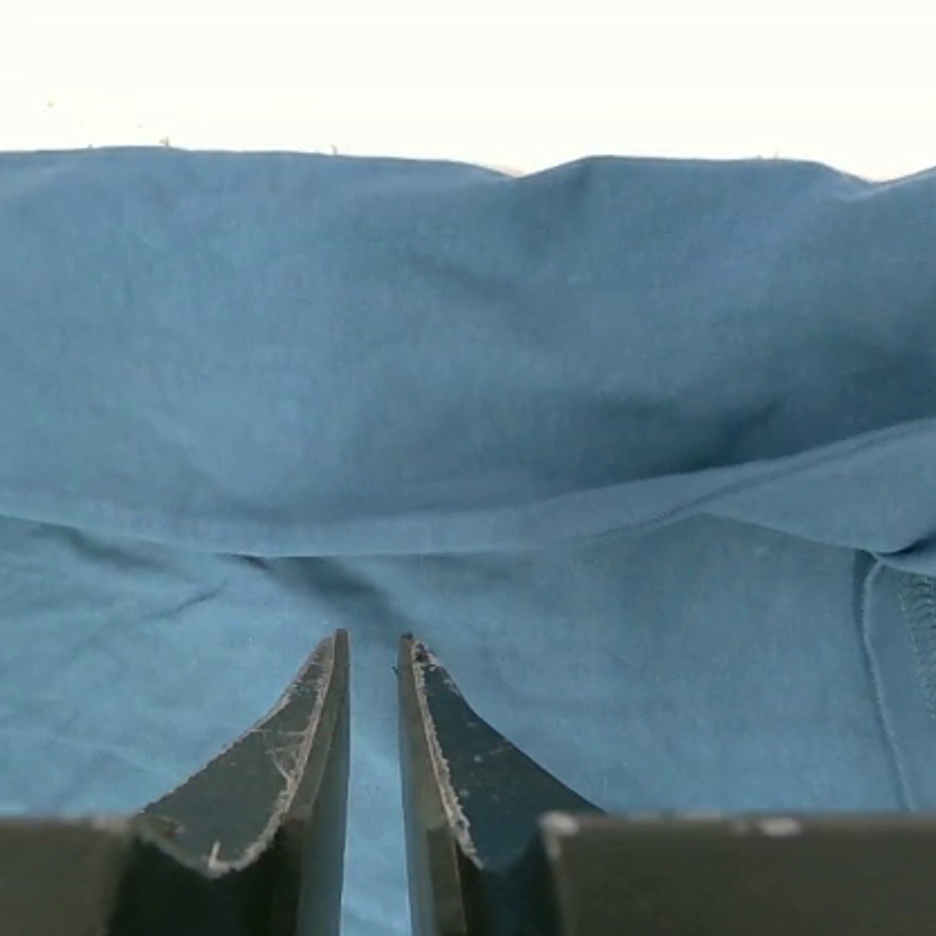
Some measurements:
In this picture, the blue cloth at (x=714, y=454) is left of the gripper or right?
right

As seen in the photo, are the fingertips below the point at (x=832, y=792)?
no

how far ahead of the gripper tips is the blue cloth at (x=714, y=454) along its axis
0.071 meters

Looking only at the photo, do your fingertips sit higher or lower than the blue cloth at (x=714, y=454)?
lower

